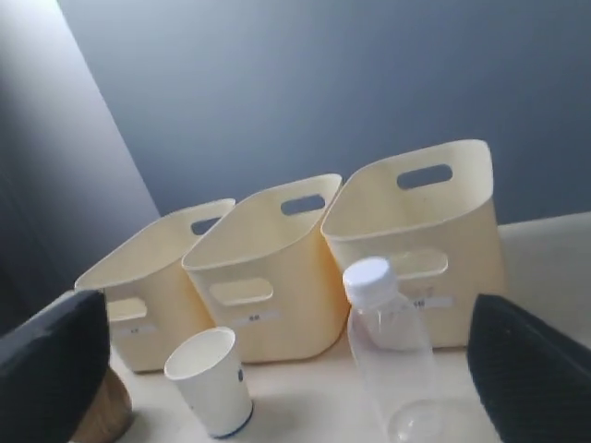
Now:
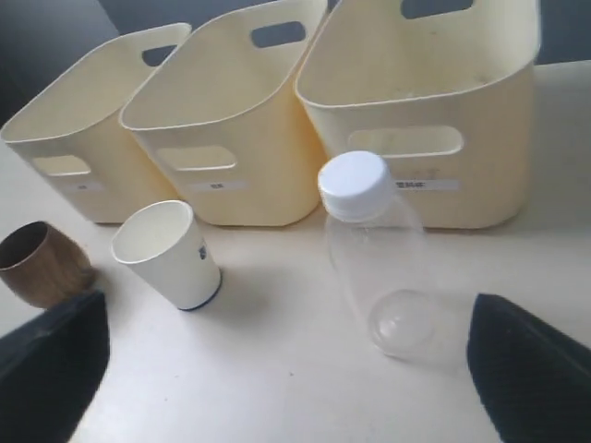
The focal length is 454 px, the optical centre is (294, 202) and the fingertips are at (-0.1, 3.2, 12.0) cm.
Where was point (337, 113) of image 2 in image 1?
[353, 245]
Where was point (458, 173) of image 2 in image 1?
[449, 290]
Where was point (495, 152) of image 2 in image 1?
[475, 270]
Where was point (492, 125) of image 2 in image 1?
[469, 247]
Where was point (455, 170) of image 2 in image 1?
[446, 287]
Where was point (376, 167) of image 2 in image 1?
[384, 265]
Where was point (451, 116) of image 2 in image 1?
[437, 242]
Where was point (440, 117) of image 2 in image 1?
[429, 243]
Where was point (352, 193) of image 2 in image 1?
[367, 280]
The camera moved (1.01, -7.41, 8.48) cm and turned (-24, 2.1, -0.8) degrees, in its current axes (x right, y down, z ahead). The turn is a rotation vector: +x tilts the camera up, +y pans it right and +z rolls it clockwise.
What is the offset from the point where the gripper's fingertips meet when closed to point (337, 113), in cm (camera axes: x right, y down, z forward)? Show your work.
Match in image 1: (353, 245)
Lens distortion: small
With the camera's turn undone = (353, 245) rotated by (24, -2.1, 0.8) degrees = (339, 50)
Disparity in y = 50 - 113 = -63 px
Pixels from centre = 50 - 202 = -152 px
Depth = (focal length * move down - pixels from centre * move ahead) / disparity = (454 * (-7.41) - (-152) * 8.48) / (-63) = (-3364.14 - (-1288.96)) / (-63) = -2075.18 / (-63) = 32.9 cm
Right of the camera = (x - centre x) * depth / focal length = (337 - 294) * 32.9 / 454 = 3.1 cm
Down from the camera = (y - centre y) * depth / focal length = (113 - 202) * 32.9 / 454 = -6.4 cm
Offset = (right, down, depth) - fingertips = (3.1, -6.4, 32.9) - (-0.1, 3.2, 12.0) = (3.2, -9.6, 20.9) cm
Between the fingers? no
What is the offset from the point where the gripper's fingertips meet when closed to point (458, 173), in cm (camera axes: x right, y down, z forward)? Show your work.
Match in image 1: (449, 290)
Lens distortion: small
With the camera's turn undone = (449, 290) rotated by (24, -2.1, 0.8) degrees = (432, 99)
Disparity in y = 99 - 173 = -74 px
Pixels from centre = 99 - 202 = -103 px
Depth = (focal length * move down - pixels from centre * move ahead) / disparity = (454 * (-7.41) - (-103) * 8.48) / (-74) = (-3364.14 - (-873.44)) / (-74) = -2490.7 / (-74) = 33.7 cm
Right of the camera = (x - centre x) * depth / focal length = (458 - 294) * 33.7 / 454 = 12.2 cm
Down from the camera = (y - centre y) * depth / focal length = (173 - 202) * 33.7 / 454 = -2.2 cm
Offset = (right, down, depth) - fingertips = (12.2, -2.2, 33.7) - (-0.1, 3.2, 12.0) = (12.3, -5.4, 21.7) cm
Between the fingers? no
